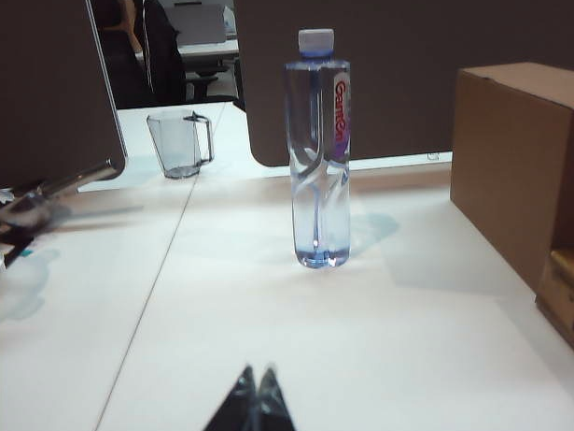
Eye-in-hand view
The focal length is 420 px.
(1) the depth at pixel (504, 350)? No need to be exact. Tell me briefly.
Solution: Around 33 cm.
(2) Can you estimate how far pixel (452, 38) is from pixel (562, 121)? No need to be exact. Tell me briefly.
Solution: Estimated: 36 cm.
(3) Distance of pixel (529, 73) from the lens? No need to be exact. Tell me briefly.
Solution: 45 cm from the camera.
(4) Can you tell how far pixel (452, 38) is from the camera? No need to be exact. Tell me briefly.
Solution: Looks like 63 cm.
